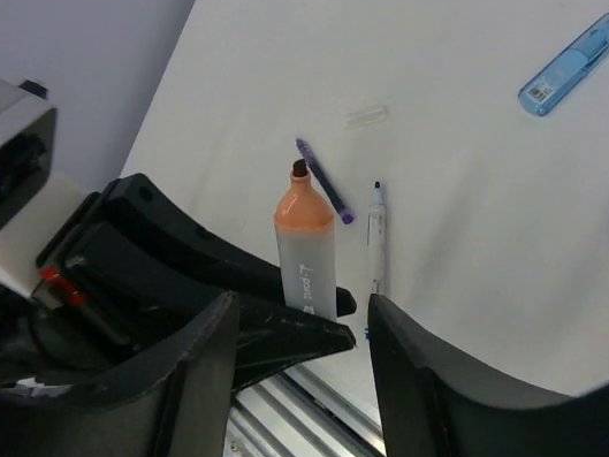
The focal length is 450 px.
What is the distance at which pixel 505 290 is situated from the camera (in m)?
0.326

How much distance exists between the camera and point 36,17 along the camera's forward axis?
0.560 meters

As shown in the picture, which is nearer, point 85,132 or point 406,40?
point 406,40

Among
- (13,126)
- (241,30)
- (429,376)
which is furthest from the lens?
(241,30)

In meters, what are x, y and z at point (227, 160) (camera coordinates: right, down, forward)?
(-0.091, -0.080, 0.537)

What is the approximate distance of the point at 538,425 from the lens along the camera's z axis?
0.145 feet

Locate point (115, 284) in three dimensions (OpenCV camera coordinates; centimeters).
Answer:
(-7.2, 2.2, 17.2)

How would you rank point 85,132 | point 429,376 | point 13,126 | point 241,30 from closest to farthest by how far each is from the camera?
point 429,376 < point 13,126 < point 241,30 < point 85,132

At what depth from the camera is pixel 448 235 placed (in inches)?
14.20

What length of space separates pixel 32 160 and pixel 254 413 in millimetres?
341

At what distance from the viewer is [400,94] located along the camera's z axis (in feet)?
1.365

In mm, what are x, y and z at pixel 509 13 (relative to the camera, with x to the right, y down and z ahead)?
(168, -177, 372)

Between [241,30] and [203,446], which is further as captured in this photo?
[241,30]

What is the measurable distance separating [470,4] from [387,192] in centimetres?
17.8

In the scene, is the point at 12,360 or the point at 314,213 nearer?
the point at 314,213

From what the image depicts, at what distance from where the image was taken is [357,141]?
43.3cm

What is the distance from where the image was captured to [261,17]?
557mm

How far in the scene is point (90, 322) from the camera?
0.183 m

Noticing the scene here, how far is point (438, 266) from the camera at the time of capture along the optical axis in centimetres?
35.9

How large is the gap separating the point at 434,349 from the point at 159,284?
0.409ft

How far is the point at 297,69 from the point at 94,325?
0.392 m

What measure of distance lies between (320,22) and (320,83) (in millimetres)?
74

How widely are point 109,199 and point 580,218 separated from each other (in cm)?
29.8
